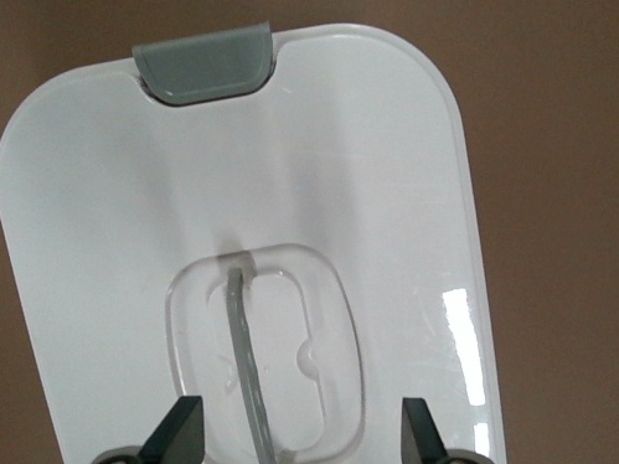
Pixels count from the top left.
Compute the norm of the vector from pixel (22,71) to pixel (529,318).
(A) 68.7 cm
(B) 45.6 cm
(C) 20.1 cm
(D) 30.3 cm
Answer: (B)
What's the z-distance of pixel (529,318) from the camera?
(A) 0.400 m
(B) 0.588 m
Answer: (A)
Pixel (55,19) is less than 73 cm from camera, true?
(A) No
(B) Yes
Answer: (B)
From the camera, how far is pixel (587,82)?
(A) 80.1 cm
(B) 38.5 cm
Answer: (B)
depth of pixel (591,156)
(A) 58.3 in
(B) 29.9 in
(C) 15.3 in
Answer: (C)
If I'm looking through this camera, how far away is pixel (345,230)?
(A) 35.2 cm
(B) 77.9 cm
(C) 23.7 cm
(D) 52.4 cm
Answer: (C)
